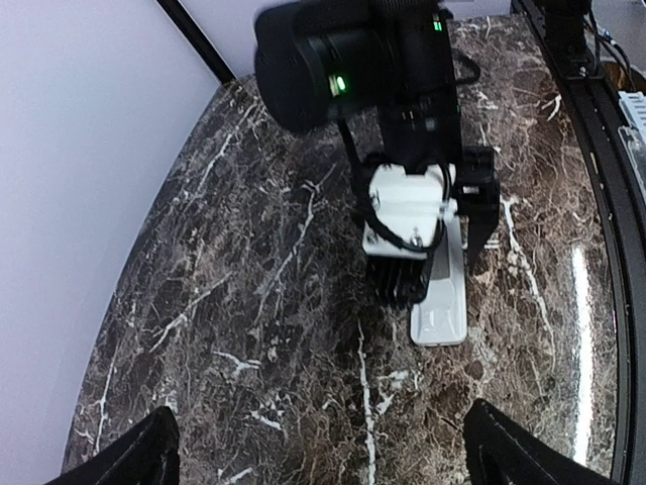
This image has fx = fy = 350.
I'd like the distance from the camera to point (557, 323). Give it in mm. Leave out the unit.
238
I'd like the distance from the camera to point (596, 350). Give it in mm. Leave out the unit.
210
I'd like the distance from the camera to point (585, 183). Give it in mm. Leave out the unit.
279
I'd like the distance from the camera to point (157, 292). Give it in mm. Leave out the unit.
485
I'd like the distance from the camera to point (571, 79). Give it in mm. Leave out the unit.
338
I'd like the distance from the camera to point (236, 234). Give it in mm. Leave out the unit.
468
